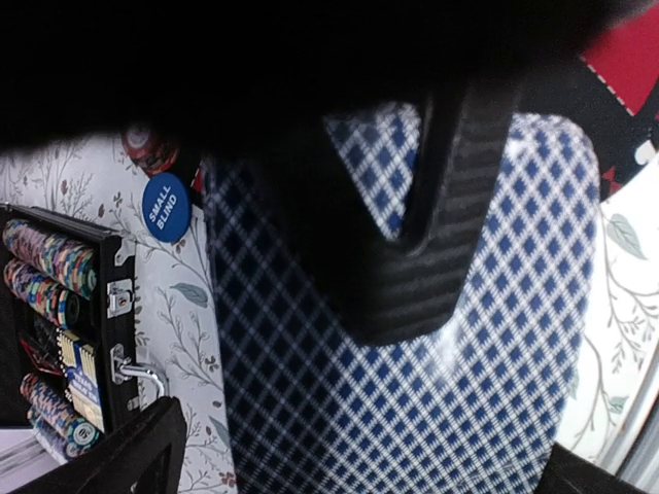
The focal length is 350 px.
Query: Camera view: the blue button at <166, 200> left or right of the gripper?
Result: left
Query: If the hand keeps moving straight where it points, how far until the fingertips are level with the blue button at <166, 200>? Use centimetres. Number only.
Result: 14.8
